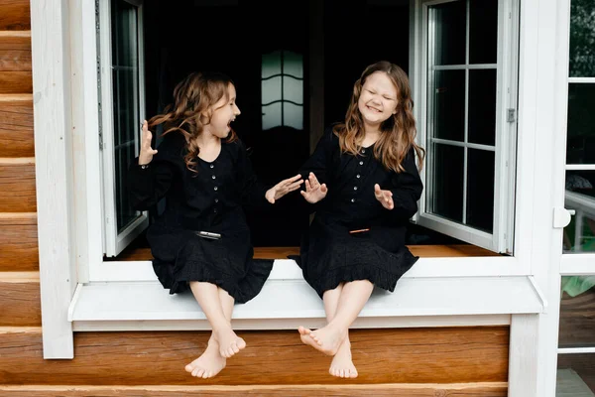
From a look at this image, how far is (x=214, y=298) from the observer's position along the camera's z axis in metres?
2.79

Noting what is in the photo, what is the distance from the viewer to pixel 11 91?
2979 mm

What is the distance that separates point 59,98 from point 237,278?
92 cm

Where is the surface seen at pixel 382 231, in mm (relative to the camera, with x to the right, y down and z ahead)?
(339, 133, 3164)

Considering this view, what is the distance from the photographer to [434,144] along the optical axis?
12.5 ft

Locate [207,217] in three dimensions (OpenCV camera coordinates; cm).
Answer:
(-36, 8, 314)

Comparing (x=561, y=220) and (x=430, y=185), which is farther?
(x=430, y=185)

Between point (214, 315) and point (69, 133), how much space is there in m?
0.87

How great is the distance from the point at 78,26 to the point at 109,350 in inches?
48.3

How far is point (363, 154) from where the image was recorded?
3195 mm

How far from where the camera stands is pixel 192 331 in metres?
3.02

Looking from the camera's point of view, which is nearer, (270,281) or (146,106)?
(270,281)

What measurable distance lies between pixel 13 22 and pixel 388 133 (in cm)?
150

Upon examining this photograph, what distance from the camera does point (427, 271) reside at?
10.3 feet

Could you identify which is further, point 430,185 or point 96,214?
point 430,185

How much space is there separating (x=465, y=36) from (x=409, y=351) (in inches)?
55.7

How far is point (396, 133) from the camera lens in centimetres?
318

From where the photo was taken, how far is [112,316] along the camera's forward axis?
9.48 ft

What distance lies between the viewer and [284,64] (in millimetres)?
7469

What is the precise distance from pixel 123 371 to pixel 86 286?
359mm

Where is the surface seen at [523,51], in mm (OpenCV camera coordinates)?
(844, -551, 2965)
